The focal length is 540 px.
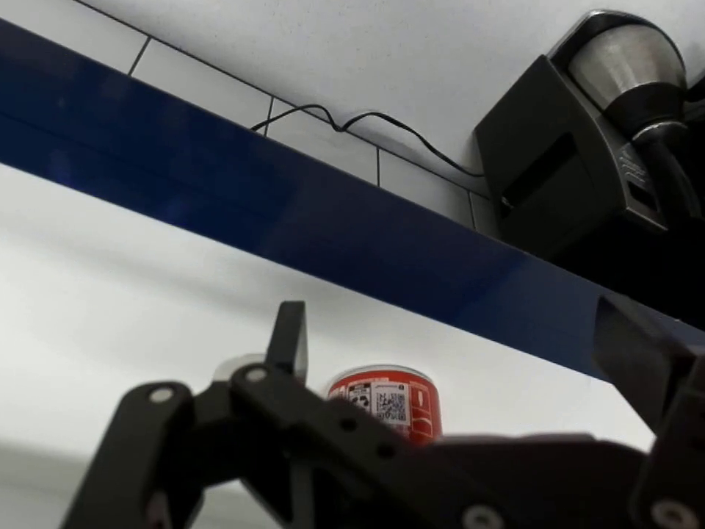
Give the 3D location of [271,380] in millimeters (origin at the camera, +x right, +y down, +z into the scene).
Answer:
(-16, 23, 108)

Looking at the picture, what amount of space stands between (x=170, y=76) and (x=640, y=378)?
0.783 m

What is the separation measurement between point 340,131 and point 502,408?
0.697 metres

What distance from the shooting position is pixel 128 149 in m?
0.203

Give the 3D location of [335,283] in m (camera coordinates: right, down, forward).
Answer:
(-0.007, 0.008, 0.221)

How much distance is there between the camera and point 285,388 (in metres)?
0.105

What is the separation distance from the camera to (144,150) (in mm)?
206

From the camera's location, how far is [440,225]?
0.281 meters

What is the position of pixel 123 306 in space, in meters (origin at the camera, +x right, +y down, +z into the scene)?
(-0.101, 0.019, 0.237)

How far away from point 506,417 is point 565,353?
0.052m

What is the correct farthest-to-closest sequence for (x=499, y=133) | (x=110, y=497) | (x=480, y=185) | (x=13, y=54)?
(x=480, y=185)
(x=499, y=133)
(x=13, y=54)
(x=110, y=497)

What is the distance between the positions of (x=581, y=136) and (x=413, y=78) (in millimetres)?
288

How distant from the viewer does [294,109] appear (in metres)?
0.876

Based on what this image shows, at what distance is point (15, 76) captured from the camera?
0.638 feet

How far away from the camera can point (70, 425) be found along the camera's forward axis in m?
0.322

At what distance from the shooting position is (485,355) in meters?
0.257

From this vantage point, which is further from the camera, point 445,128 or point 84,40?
point 445,128

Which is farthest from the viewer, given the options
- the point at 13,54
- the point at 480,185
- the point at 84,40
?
the point at 480,185

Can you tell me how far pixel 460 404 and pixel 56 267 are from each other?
0.206 m

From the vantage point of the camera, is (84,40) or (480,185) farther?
(480,185)

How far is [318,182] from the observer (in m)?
0.248

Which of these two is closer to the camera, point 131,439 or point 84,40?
point 131,439

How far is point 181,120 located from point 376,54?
0.661 m
